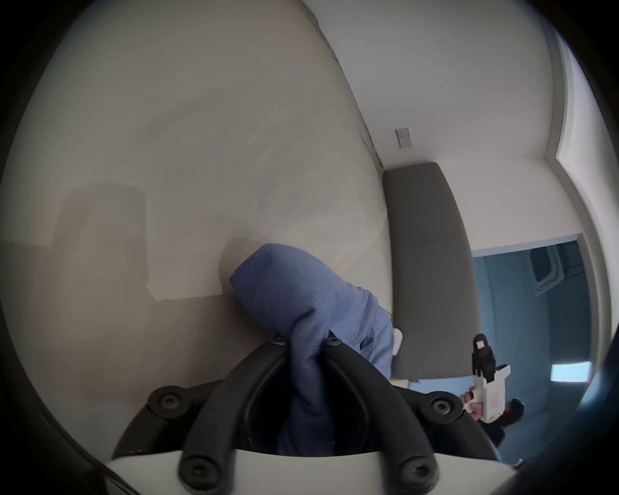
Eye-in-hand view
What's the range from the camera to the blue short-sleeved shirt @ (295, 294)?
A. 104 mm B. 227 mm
A
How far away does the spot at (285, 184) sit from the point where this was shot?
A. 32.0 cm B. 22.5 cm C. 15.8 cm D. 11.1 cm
B
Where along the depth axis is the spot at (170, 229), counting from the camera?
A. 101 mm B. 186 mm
A
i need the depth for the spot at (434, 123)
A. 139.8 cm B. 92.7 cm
B
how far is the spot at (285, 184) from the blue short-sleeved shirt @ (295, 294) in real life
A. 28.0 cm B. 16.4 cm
B
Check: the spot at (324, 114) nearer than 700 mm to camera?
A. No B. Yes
B
